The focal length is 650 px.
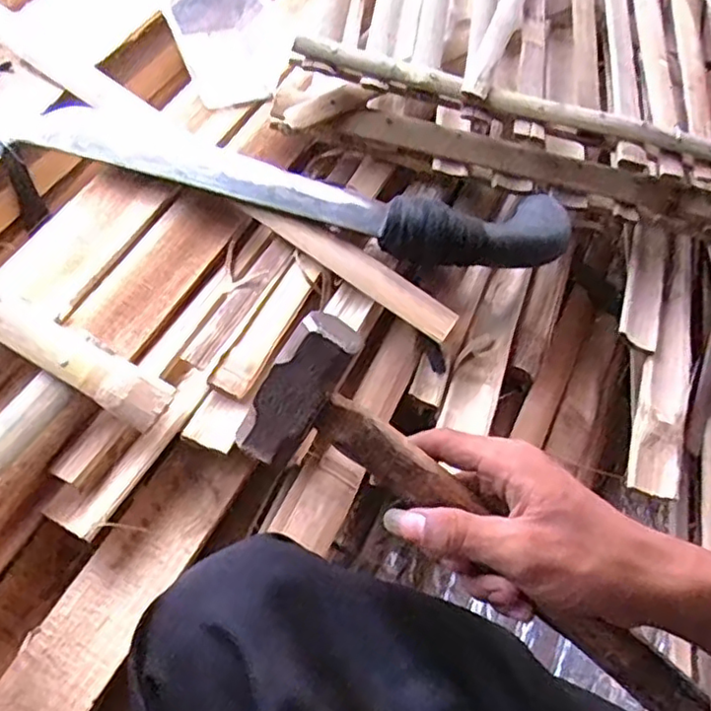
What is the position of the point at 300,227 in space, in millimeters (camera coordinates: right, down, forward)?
(-38, -89, 448)

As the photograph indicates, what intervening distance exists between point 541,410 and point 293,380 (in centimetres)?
23.7

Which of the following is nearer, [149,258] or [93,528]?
[93,528]

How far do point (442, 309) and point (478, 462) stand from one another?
153mm

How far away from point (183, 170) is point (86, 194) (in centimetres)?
6.8

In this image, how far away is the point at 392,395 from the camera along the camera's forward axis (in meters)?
0.445

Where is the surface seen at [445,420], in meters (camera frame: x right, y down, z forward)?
(0.062, 0.045, 0.449)

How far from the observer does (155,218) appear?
453 mm

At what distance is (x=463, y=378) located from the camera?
45.5 cm

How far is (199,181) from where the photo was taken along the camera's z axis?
0.445m

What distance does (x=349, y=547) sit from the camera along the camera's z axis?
0.492m

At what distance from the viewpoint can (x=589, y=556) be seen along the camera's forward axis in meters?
0.279

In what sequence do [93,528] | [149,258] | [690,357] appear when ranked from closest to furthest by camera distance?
[93,528] → [149,258] → [690,357]

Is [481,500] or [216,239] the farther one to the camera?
[216,239]

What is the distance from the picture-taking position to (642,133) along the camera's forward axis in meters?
0.478

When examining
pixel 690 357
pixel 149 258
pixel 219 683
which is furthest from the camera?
pixel 690 357

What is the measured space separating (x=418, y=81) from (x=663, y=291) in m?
0.247

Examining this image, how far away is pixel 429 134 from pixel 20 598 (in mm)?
415

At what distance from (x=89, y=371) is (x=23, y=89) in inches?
9.57

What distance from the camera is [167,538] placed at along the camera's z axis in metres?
0.391

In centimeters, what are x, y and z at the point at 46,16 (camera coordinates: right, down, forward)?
(-24.3, -26.7, 51.2)

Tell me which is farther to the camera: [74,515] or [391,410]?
[391,410]

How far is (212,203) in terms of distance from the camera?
0.462m
